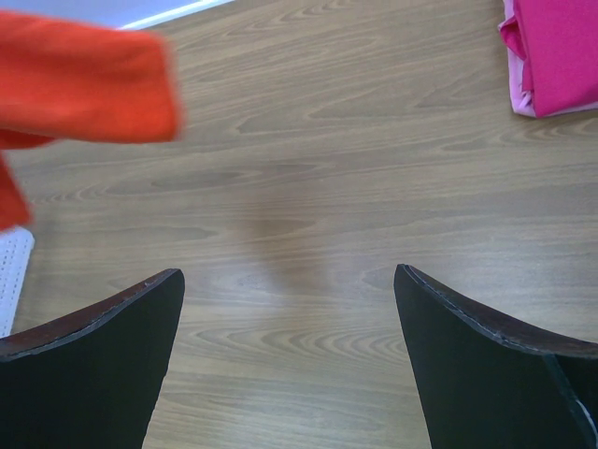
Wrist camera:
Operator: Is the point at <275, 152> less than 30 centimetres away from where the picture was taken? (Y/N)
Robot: N
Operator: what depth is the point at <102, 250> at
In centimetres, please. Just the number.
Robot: 55.4
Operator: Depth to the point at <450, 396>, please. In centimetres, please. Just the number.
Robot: 9.5
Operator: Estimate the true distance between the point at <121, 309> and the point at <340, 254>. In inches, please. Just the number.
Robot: 13.0
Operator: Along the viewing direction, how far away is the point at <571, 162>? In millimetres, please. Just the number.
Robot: 352
